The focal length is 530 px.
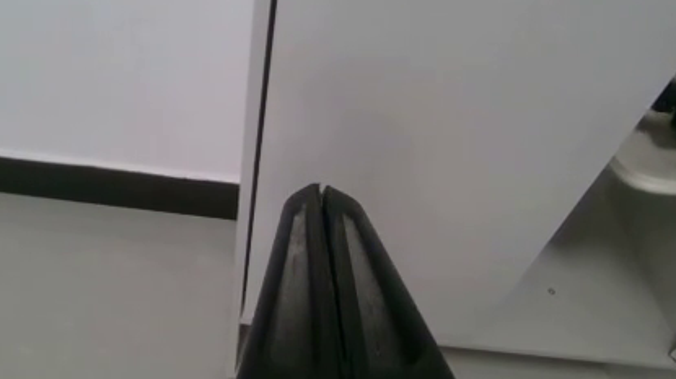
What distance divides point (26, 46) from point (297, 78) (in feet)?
1.219

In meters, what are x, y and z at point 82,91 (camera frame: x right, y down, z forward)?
(-0.272, -0.104, 0.542)

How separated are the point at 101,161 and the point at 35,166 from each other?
81mm

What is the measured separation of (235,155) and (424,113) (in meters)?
0.336

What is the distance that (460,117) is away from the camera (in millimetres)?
314

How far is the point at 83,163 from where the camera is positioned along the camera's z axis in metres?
0.598

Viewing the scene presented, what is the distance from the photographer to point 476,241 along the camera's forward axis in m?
0.379

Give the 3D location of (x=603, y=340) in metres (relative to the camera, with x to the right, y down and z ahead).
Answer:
(0.241, 0.140, 0.503)

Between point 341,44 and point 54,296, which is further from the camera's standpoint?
point 54,296

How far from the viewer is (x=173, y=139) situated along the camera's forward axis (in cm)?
58.4

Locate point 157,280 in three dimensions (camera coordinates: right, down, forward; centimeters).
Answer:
(-20.7, 10.4, 58.1)

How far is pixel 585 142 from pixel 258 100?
0.620 ft

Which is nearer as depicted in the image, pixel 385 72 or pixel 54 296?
pixel 385 72

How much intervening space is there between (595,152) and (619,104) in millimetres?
32

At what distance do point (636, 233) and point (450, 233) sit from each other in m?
0.310

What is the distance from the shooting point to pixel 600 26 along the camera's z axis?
279mm

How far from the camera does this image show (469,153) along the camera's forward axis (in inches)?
13.01

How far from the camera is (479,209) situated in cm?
35.8

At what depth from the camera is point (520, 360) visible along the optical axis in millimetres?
610

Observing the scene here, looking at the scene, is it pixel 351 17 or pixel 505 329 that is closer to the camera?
pixel 351 17

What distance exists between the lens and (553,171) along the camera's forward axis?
13.31 inches
